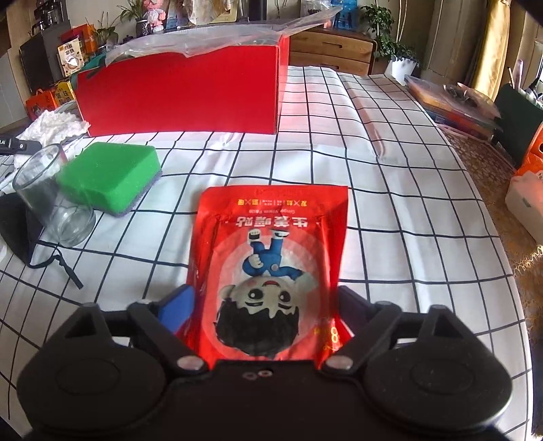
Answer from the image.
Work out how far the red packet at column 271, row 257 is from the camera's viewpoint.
0.14 m.
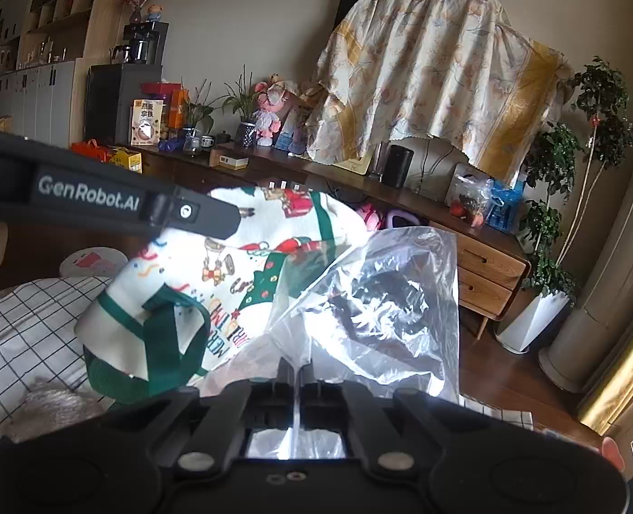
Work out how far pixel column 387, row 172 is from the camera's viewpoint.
1.71 m.
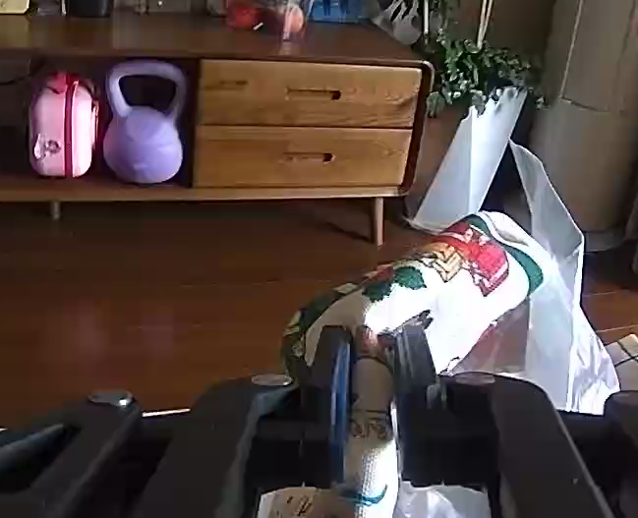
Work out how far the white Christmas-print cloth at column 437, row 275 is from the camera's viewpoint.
0.16 m.
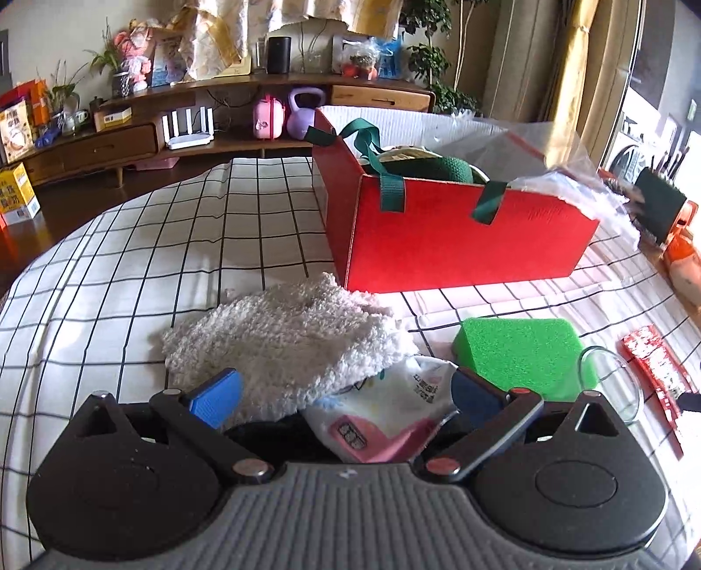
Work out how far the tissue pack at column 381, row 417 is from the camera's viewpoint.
0.15 m.
